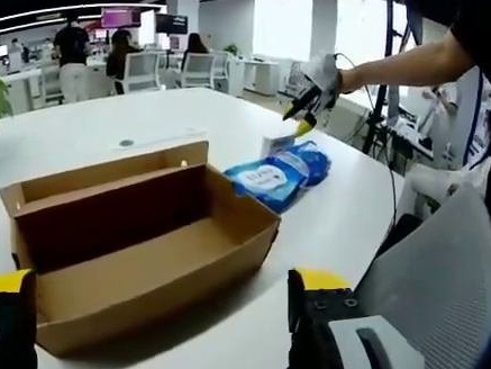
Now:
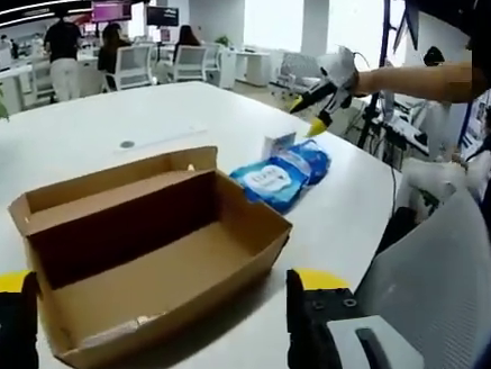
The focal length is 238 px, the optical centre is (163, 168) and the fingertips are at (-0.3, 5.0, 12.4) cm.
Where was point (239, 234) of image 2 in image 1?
[229, 229]
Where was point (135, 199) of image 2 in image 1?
[121, 188]
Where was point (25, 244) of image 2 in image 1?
[12, 226]
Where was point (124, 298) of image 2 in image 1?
[107, 285]
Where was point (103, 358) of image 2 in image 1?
[78, 341]
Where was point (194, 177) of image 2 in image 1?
[183, 170]
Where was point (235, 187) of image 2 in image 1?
[224, 181]
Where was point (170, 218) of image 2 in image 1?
[158, 210]
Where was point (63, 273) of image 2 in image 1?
[50, 259]
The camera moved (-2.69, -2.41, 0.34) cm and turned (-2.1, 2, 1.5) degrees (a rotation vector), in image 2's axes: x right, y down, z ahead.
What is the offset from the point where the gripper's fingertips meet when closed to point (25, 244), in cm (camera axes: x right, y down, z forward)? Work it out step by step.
Match in image 1: (12, 226)
Lens distortion: too large to triangulate
Depth ≈ 22.7 cm
Right of the camera ≈ -15.8 cm
Down from the camera ≈ 8.7 cm
From the fingertips = (right, down, depth) - fingertips = (-15.8, 8.7, 22.7) - (-0.3, 5.0, 12.4) = (-15.5, 3.7, 10.3) cm
Between the fingers? no
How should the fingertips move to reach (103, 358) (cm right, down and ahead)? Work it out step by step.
Match in image 1: (78, 341)
Lens distortion: too large to triangulate
Depth ≈ 16.7 cm
Right of the camera ≈ -5.7 cm
Down from the camera ≈ 18.0 cm
From the fingertips = (right, down, depth) - fingertips = (-5.7, 18.0, 16.7) - (-0.3, 5.0, 12.4) = (-5.4, 13.0, 4.3) cm
Between the fingers? no
